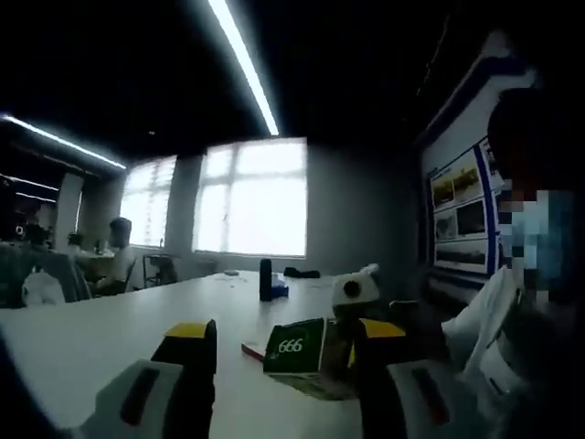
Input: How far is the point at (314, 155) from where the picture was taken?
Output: 2.6 m
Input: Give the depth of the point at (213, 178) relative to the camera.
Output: 2.8 m
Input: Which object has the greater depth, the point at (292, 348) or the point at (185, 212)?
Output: The point at (185, 212)
